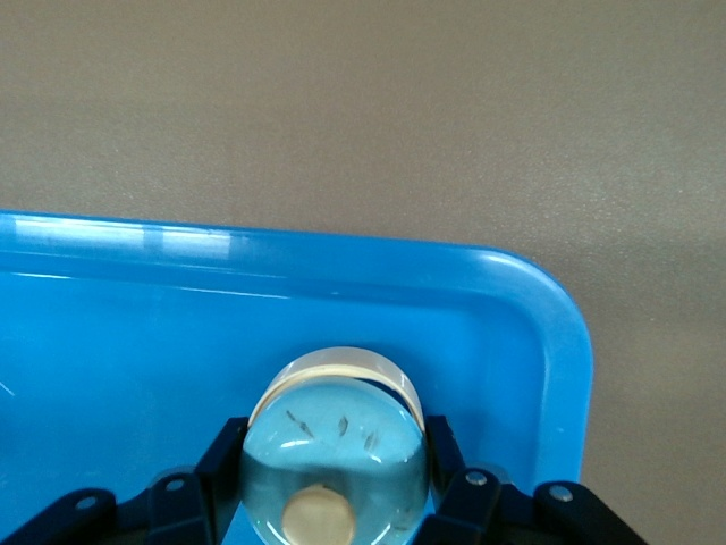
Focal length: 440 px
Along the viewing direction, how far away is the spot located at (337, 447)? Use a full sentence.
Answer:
The camera is separated from the spot located at (337, 447) by 11.5 cm.
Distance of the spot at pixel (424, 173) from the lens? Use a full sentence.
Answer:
The camera is separated from the spot at pixel (424, 173) by 15.7 cm.
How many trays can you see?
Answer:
One.
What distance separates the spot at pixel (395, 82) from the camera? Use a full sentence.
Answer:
The depth of the spot at pixel (395, 82) is 15.5 cm.
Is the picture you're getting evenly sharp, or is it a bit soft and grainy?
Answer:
It's a bit soft and grainy, though the main shapes are still clear.
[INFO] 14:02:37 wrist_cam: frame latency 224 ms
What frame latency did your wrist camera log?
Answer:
The log gives a frame latency of 224 ms.
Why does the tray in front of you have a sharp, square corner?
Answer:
It doesn't; the visible corner is rounded.
